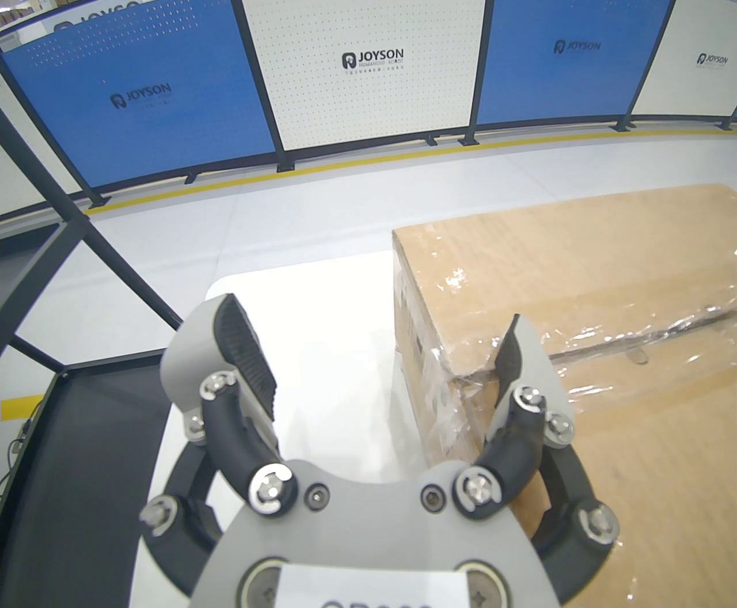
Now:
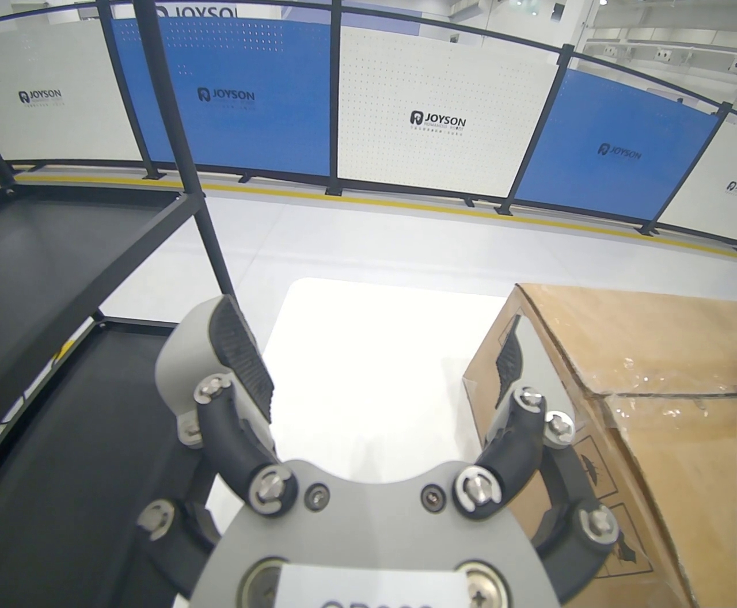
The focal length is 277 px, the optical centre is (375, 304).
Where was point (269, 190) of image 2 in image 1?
[218, 184]
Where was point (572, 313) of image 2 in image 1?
[471, 255]
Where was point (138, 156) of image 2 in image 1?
[77, 187]
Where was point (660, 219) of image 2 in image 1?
[634, 110]
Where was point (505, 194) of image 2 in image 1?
[467, 122]
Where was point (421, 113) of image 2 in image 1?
[352, 54]
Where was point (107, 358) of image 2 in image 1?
[77, 407]
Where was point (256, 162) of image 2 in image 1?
[197, 158]
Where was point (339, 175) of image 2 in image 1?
[286, 147]
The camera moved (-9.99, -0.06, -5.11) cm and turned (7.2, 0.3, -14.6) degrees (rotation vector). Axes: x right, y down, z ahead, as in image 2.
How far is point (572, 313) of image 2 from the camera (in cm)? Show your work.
Match in image 1: (471, 255)
Lens distortion: small
Without the rotation = (471, 255) rotated by (-7.2, -0.3, 14.6) degrees = (473, 315)
Shift in x = 473 - 572 = -99 px
Pixels from centre = 473 - 375 = 98 px
Depth = (focal length * move right - pixels from centre * move ahead) / shift = (277 * (-9.99) - 98 * (-5.11)) / (-99) = (-2767.23 - (-500.78)) / (-99) = -2266.45 / (-99) = 22.9 cm
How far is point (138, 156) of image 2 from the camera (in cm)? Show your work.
Match in image 1: (77, 187)
Lens distortion: too large to triangulate
Estimated depth ~ 204.1 cm
